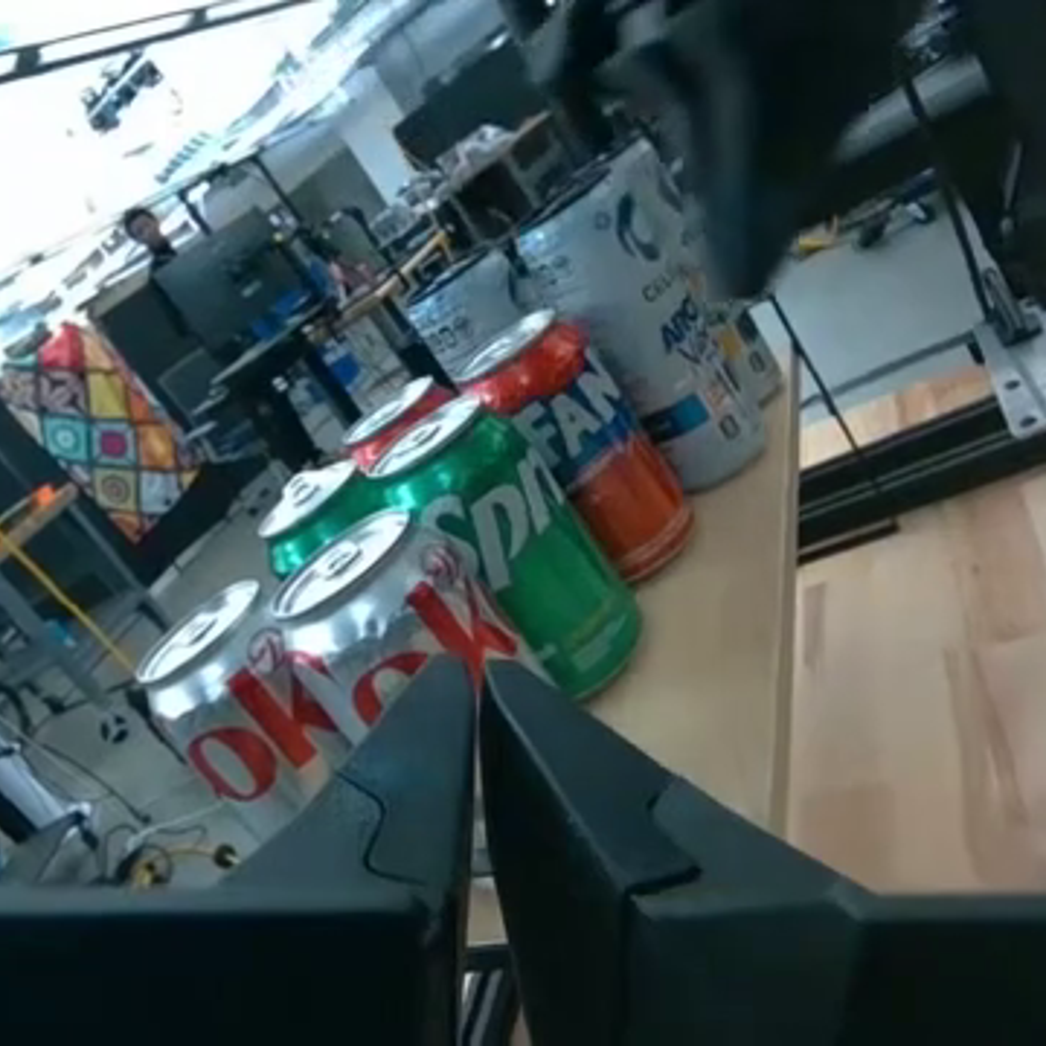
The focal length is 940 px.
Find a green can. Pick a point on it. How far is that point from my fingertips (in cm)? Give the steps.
Where the fingertips would meet: at (476, 696), depth ≈ 11.0 cm
Green can: at (332, 498), depth ≈ 38.4 cm
Ahead = object depth − fingertip depth = 38.4 − 11.0 = 27.4 cm
Right of the fingertips ≈ -3.3 cm
Down from the fingertips ≈ -3.3 cm
Total distance = √(ahead² + right² + down²) = √(27.4² + (-3.3)² + (-3.3)²) = 27.8 cm
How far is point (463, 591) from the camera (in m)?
0.285
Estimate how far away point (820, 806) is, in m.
0.455
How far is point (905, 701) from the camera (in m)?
0.477
